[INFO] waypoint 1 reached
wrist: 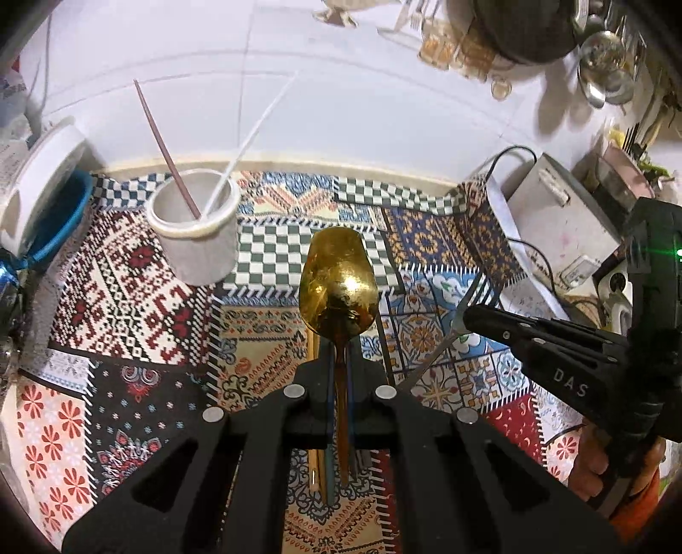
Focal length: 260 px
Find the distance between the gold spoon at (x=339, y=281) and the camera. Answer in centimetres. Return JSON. {"answer_cm": 10.2}
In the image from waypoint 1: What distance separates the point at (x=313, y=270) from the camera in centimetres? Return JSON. {"answer_cm": 10.6}
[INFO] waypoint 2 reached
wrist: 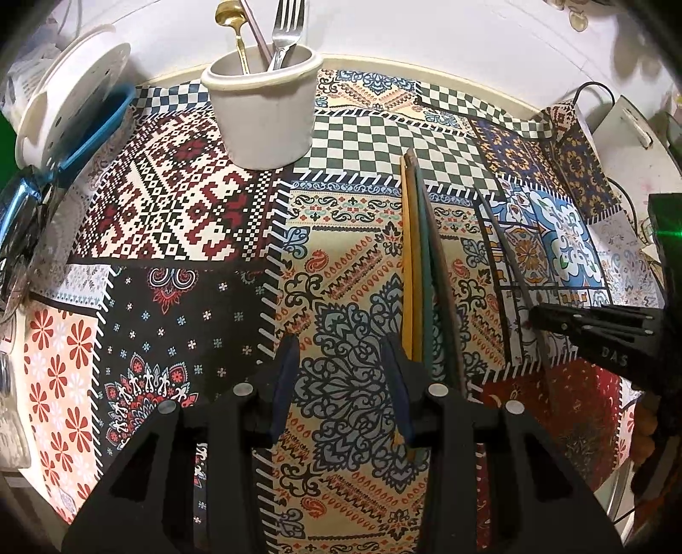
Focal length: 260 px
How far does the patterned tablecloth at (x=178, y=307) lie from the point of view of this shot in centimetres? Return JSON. {"answer_cm": 15.4}
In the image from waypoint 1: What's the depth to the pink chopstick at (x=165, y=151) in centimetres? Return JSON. {"answer_cm": 19.0}
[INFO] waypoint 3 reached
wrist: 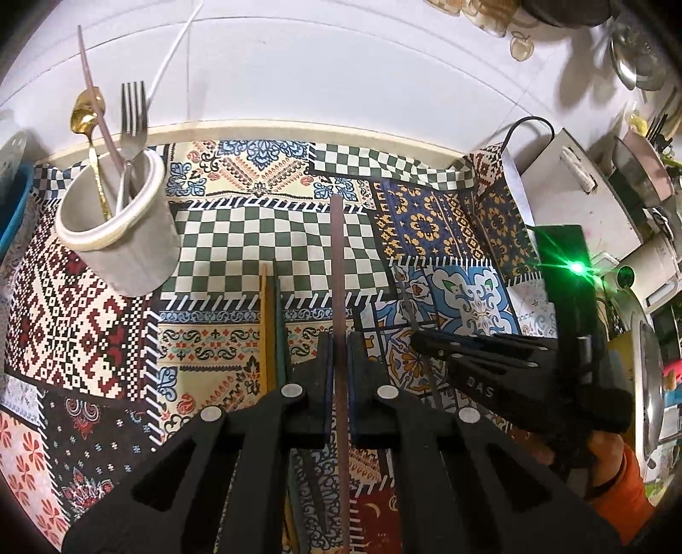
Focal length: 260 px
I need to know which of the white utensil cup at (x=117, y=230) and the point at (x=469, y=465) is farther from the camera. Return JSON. {"answer": "white utensil cup at (x=117, y=230)"}
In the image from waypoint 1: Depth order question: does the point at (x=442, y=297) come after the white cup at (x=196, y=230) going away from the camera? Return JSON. {"answer": true}
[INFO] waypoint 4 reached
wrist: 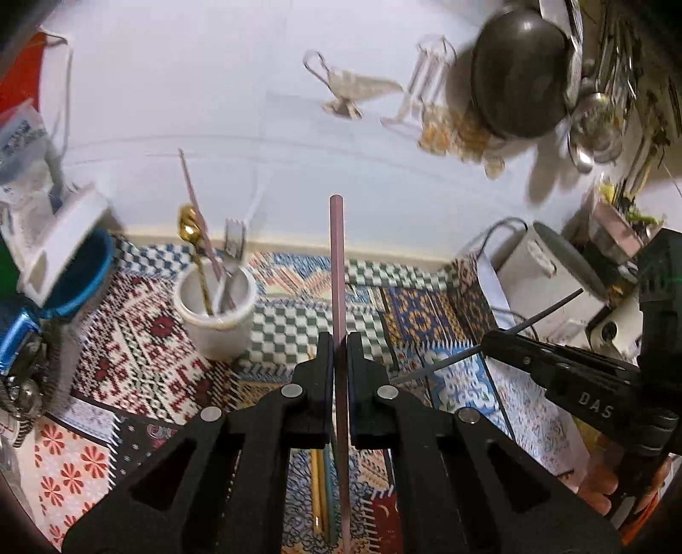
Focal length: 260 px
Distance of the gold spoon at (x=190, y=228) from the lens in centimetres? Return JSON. {"answer_cm": 25.0}
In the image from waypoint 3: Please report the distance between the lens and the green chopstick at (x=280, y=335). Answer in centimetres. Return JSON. {"answer_cm": 19.6}
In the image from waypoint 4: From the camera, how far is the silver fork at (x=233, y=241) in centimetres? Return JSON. {"answer_cm": 26.3}
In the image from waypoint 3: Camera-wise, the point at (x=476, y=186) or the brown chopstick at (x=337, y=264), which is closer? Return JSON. {"answer": "brown chopstick at (x=337, y=264)"}
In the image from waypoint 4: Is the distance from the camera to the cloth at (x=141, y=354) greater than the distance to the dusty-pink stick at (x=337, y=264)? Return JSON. {"answer": true}
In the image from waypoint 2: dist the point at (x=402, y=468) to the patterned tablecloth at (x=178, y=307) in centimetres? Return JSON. {"answer_cm": 18.0}
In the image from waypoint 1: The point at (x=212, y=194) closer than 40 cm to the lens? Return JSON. {"answer": true}
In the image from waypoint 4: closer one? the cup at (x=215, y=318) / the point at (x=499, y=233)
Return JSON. {"answer": "cup at (x=215, y=318)"}
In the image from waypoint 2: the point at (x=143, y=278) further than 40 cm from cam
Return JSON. {"answer": false}
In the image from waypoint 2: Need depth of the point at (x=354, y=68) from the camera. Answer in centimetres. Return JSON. {"answer_cm": 26.5}
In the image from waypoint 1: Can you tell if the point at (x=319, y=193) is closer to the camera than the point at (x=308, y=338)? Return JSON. {"answer": false}
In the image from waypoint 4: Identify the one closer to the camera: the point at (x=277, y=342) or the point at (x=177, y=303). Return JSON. {"answer": "point at (x=177, y=303)"}
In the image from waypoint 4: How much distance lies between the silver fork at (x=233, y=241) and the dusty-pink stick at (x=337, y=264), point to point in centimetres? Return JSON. {"answer_cm": 16.8}
